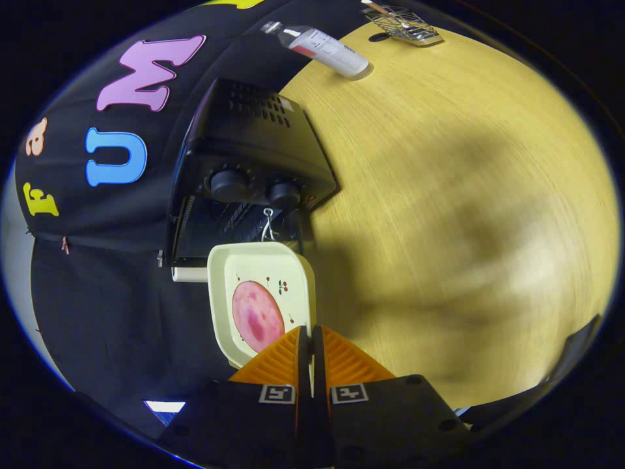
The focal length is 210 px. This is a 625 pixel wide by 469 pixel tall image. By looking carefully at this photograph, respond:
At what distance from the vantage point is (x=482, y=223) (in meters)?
0.14

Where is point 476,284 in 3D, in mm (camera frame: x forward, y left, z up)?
(142, -144, -49)

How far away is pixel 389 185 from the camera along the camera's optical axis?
0.728 feet

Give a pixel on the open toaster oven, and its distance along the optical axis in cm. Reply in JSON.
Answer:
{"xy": [247, 163], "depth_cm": 17.5}

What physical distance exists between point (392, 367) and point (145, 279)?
1.24m

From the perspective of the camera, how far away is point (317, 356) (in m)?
0.10

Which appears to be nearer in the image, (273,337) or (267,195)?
(273,337)

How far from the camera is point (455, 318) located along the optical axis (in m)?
0.15

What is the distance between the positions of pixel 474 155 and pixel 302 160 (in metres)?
0.18

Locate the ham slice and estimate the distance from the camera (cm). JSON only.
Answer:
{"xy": [257, 316], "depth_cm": 19.2}

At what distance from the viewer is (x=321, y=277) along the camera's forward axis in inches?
11.85

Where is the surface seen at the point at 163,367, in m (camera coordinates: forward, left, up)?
(0.709, 0.806, -0.811)

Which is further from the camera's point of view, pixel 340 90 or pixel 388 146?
pixel 340 90

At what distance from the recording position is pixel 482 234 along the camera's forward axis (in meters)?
0.14

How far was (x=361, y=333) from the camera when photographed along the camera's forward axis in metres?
0.24

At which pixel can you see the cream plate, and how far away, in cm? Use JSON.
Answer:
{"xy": [260, 273], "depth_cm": 19.1}

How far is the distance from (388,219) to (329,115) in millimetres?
229

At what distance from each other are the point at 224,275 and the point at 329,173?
189mm

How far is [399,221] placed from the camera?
212 mm

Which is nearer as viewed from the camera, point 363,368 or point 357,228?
point 363,368
